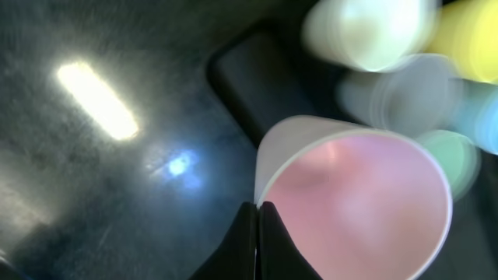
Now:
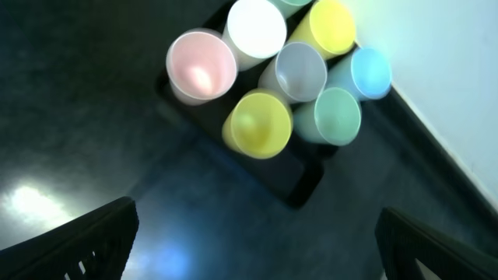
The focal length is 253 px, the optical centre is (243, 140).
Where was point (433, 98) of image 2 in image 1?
out of view
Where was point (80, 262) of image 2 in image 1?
on the gripper
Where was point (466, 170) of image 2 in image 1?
out of view
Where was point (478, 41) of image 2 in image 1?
out of view
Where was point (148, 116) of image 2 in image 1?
[197, 90]
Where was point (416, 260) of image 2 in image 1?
on the gripper
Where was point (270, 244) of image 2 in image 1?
hidden
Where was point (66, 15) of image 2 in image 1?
out of view
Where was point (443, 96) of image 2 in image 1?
out of view
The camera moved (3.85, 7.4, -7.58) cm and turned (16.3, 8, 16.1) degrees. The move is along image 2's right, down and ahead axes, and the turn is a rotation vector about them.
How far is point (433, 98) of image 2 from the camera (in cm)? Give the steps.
In image 1: out of view, so can't triangulate
Depth by eye ≈ 41.0 cm
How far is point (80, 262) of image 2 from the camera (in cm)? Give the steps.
In image 1: it moves with the camera, so can't triangulate
Depth by eye ≈ 6.7 cm
